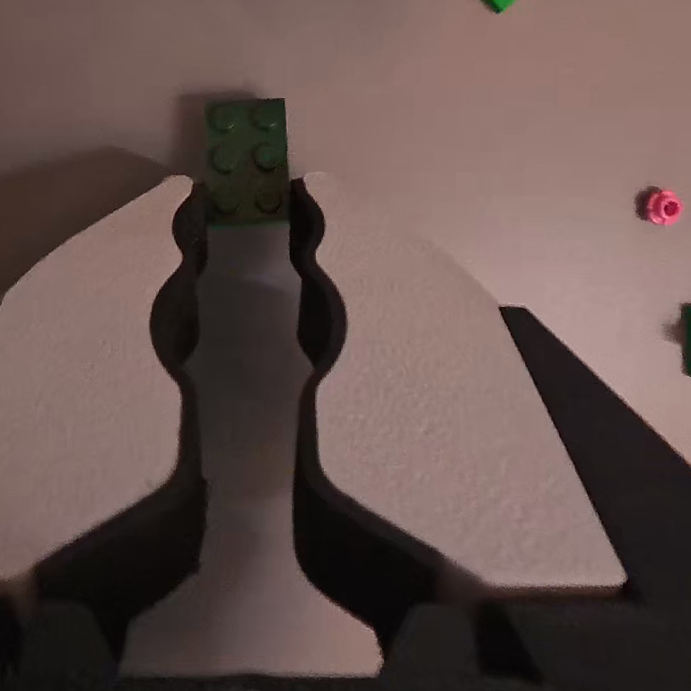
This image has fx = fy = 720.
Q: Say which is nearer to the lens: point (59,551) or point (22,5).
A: Point (59,551)
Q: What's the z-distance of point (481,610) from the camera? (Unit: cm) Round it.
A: 7 centimeters
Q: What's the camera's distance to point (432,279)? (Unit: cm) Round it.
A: 10 centimeters
